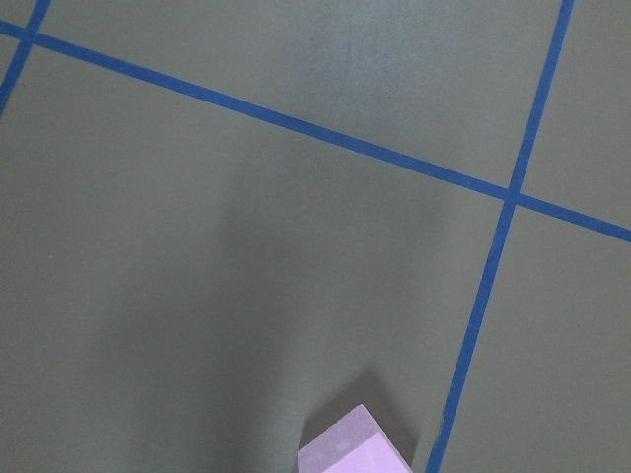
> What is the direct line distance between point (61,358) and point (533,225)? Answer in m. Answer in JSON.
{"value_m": 0.377}
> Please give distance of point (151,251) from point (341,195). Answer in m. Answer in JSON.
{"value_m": 0.152}
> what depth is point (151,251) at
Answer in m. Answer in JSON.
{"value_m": 0.344}
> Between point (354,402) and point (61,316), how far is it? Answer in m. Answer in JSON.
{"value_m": 0.228}
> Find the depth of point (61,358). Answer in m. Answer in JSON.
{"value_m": 0.334}
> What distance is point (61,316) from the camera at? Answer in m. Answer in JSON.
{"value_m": 0.336}
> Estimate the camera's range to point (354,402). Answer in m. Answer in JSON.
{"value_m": 0.346}
